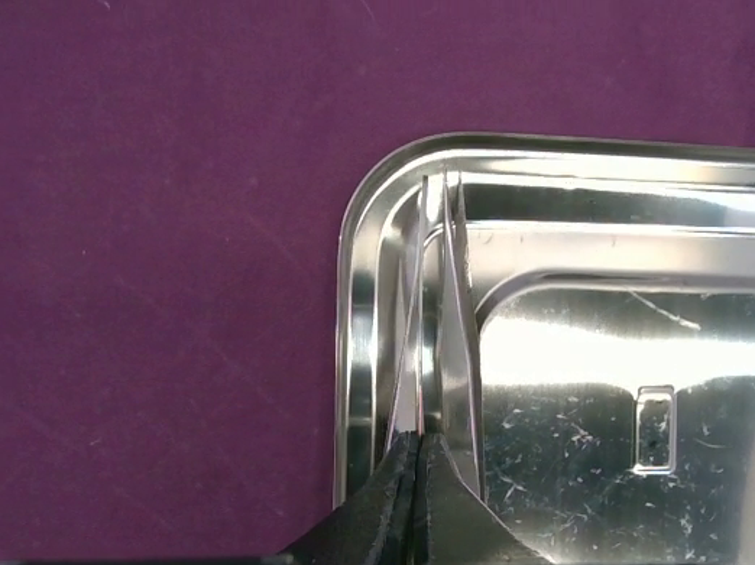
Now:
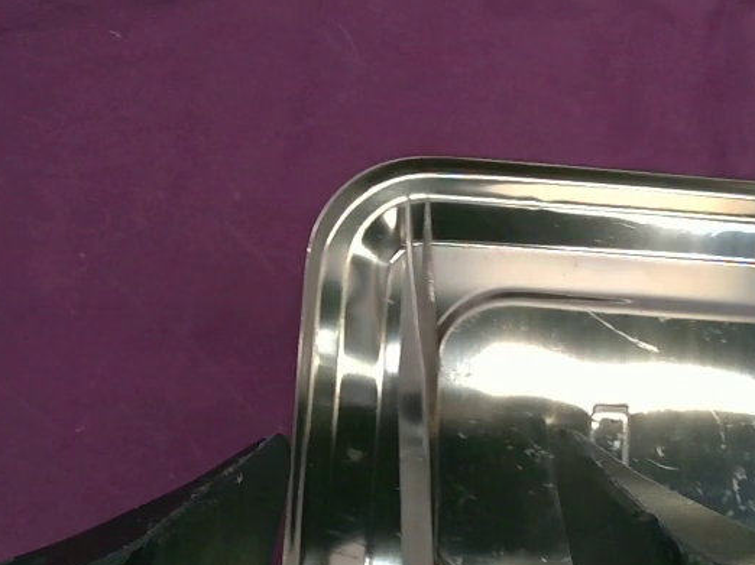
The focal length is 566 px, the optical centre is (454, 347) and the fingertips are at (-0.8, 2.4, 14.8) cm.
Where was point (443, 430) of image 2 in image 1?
[487, 421]
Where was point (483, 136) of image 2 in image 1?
[513, 110]
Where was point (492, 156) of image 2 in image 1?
[523, 131]
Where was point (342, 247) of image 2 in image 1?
[372, 233]
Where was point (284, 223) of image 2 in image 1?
[305, 209]
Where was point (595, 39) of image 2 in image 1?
[625, 5]
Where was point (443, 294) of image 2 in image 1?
[480, 278]
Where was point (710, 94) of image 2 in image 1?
[744, 62]
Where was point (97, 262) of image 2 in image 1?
[101, 258]
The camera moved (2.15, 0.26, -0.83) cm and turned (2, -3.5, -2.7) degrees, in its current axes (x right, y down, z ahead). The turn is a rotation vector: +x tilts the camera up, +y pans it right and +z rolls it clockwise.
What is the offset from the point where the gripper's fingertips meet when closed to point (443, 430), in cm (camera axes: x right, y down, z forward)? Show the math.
Match in image 1: (487, 421)
Lens distortion: small
Corrected for the turn = (487, 421) rotated by (-2, 3.5, 2.7) degrees = (518, 444)
Shift in x = 518 - 443 = 75 px
Pixels from centre = 518 - 454 = 64 px
Depth = (focal length * move right - pixels from centre * move ahead) / shift = (566 * 2.15 - 64 * (-0.83)) / 75 = (1216.9 - (-53.12)) / 75 = 1270.02 / 75 = 16.9 cm
Right of the camera = (x - centre x) * depth / focal length = (443 - 454) * 16.9 / 566 = -0.3 cm
Down from the camera = (y - centre y) * depth / focal length = (430 - 347) * 16.9 / 566 = 2.5 cm
Offset = (right, down, depth) - fingertips = (-0.3, 2.5, 16.9) - (-0.8, 2.4, 14.8) = (0.5, 0.1, 2.1) cm
Between the fingers? maybe
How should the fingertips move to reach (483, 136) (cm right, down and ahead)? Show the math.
Match in image 1: (513, 110)
Lens distortion: small
Corrected for the turn = (513, 110) rotated by (-2, 3.5, 2.7) degrees = (558, 135)
Shift in x = 558 - 483 = 75 px
Pixels from centre = 558 - 454 = 104 px
Depth = (focal length * move right - pixels from centre * move ahead) / shift = (566 * 2.15 - 104 * (-0.83)) / 75 = (1216.9 - (-86.32)) / 75 = 1303.22 / 75 = 17.4 cm
Right of the camera = (x - centre x) * depth / focal length = (483 - 454) * 17.4 / 566 = 0.9 cm
Down from the camera = (y - centre y) * depth / focal length = (136 - 347) * 17.4 / 566 = -6.5 cm
Offset = (right, down, depth) - fingertips = (0.9, -6.5, 17.4) - (-0.8, 2.4, 14.8) = (1.7, -8.9, 2.6) cm
Between the fingers? no
